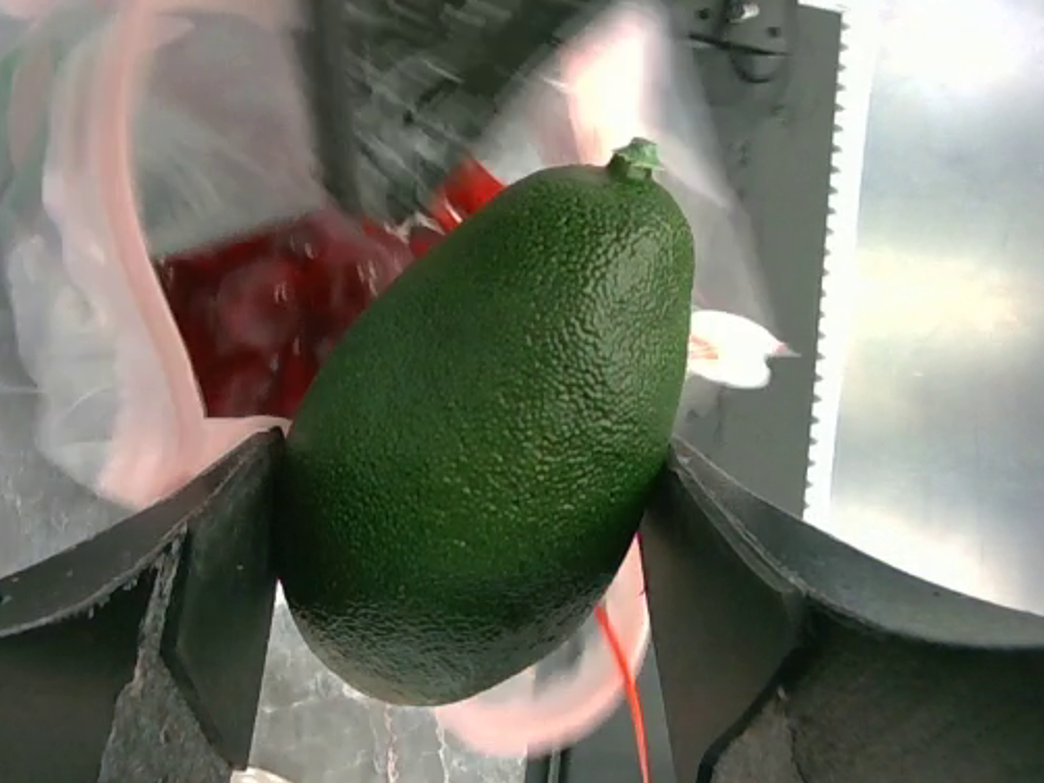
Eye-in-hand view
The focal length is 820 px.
Locate an avocado with one point.

<492, 437>

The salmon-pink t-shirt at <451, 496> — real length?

salmon-pink t-shirt not visible

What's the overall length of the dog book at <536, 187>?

not in this picture

